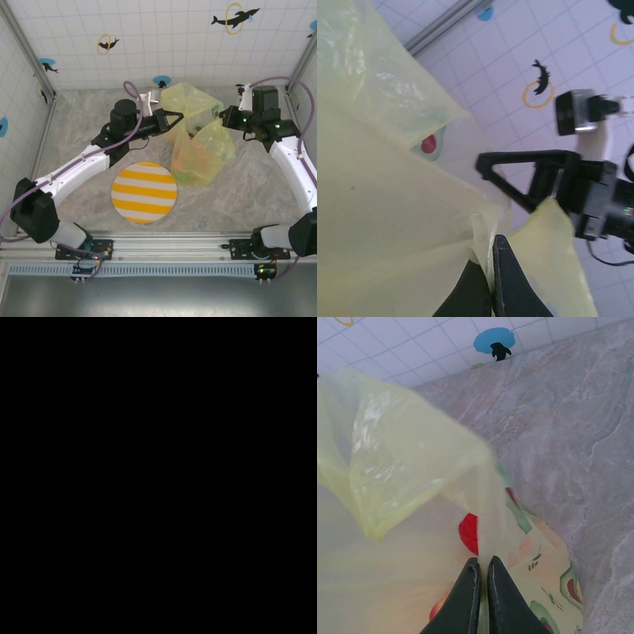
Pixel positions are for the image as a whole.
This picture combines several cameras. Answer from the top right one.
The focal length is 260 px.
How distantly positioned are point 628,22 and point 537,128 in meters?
0.307

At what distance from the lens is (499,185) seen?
0.767ft

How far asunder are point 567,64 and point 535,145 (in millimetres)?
207

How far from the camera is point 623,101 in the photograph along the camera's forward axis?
0.223m

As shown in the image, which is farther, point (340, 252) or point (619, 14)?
point (619, 14)

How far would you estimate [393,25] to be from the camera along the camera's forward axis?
25.52 inches

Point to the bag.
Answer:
[364,197]

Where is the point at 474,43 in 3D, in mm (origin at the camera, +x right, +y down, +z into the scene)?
(-2, -308, 695)

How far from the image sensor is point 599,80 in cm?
58.7

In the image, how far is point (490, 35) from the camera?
2.216 ft

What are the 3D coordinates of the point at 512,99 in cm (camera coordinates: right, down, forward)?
(9.8, -15.2, 67.3)

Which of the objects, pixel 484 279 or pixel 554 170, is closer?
pixel 484 279

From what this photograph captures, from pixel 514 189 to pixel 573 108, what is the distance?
0.093 meters

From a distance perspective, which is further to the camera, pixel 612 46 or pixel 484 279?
pixel 612 46

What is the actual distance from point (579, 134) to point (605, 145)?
3.2cm

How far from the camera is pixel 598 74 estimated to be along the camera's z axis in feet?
1.923

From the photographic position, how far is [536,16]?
2.050ft

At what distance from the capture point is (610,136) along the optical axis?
230mm
